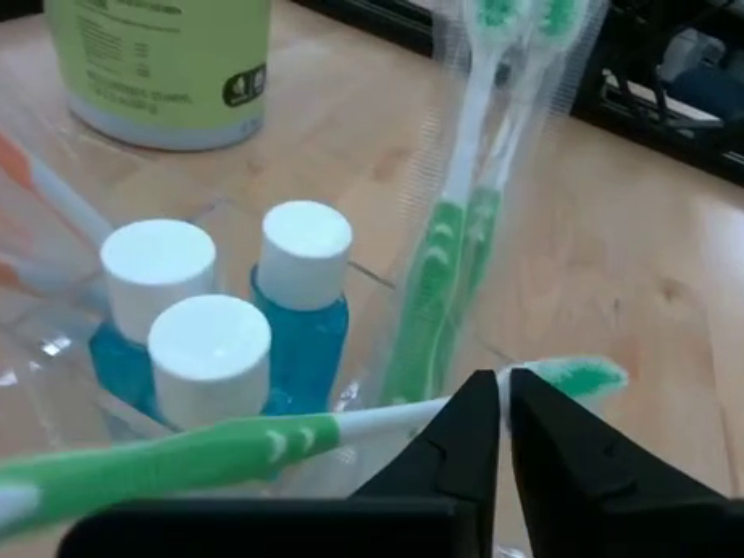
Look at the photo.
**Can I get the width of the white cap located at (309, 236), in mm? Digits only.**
21

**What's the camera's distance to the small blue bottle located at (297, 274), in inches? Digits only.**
5.0

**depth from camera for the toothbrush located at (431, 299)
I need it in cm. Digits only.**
12.4

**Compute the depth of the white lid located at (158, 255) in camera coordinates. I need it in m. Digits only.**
0.114

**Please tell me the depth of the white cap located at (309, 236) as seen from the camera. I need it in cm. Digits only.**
12.9

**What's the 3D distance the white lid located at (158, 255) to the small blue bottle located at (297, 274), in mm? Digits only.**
30

